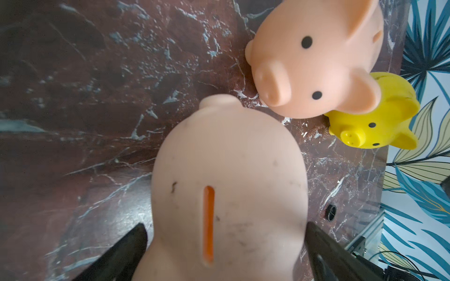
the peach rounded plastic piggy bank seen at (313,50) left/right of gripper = right
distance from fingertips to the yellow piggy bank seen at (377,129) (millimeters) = 254
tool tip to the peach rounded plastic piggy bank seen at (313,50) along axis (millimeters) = 61
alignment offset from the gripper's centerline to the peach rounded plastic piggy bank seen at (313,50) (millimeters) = right by 62, then up by 91
